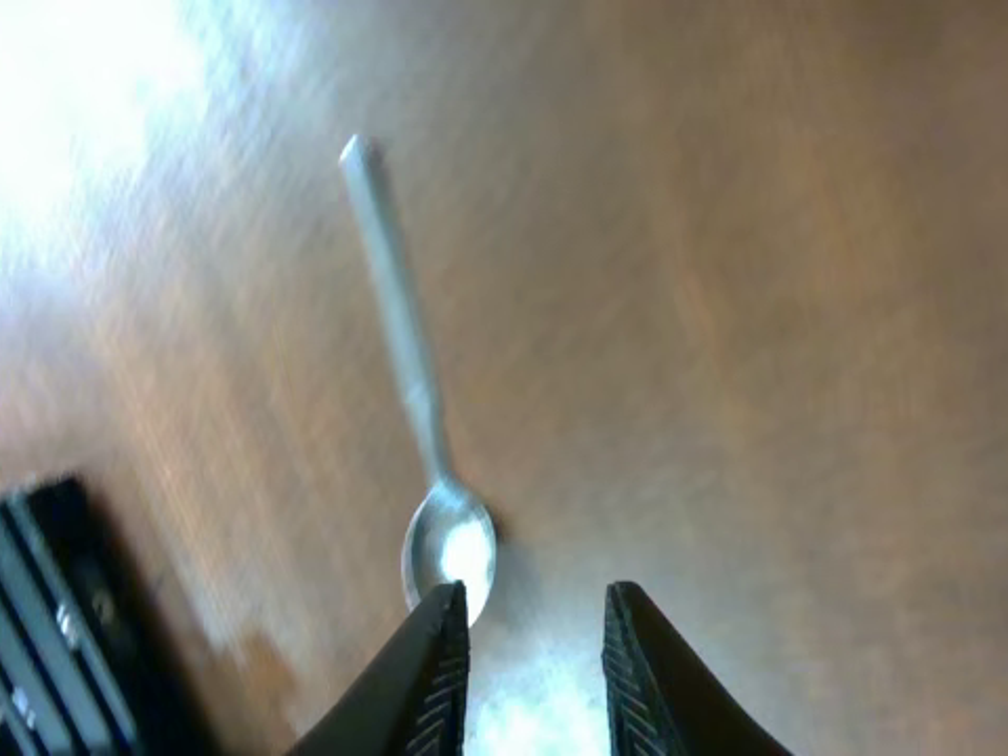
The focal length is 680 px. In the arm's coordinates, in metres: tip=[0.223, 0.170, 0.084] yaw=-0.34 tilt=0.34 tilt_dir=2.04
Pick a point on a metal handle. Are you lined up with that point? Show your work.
Metal handle: at (360, 160)
Going straight down, the gripper lands at: (625, 430)
Gap right in the image ≈ -0.075 m
Gap up in the image ≈ 0.070 m
Image right, in the arm's axes = (cos(yaw), sin(yaw)) = (cos(-0.34), sin(-0.34)) = (0.943, -0.333)
Image up, in the arm's axes = (-sin(yaw), cos(yaw)) = (0.333, 0.943)
Move = gap right × image right + gap up × image up = -0.075 × (0.943, -0.333) + 0.070 × (0.333, 0.943) = (-0.047, 0.091) m
Target = tip + move = (0.223, 0.170) + (-0.047, 0.091) = (0.176, 0.261) m
Length of the move = √((-0.047)² + 0.091²) = 0.102 m
Lined up (within 0.02 m)? 0.102 ≥ 0.02, so no
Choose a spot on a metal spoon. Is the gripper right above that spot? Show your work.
Metal spoon: at (448, 553)
Going straight down, the gripper lands at: (625, 430)
Gap right in the image ≈ -0.052 m
Gap up in the image ≈ -0.044 m
Image right, in the arm's axes = (cos(yaw), sin(yaw)) = (cos(-0.34), sin(-0.34)) = (0.943, -0.333)
Image up, in the arm's axes = (-sin(yaw), cos(yaw)) = (0.333, 0.943)
Move = gap right × image right + gap up × image up = -0.052 × (0.943, -0.333) + (-0.044) × (0.333, 0.943) = (-0.064, -0.024) m
Target = tip + move = (0.223, 0.170) + (-0.064, -0.024) = (0.159, 0.146) m
Length of the move = √((-0.064)² + (-0.024)²) = 0.068 m
Lined up (within 0.02 m)? 0.068 ≥ 0.02, so no
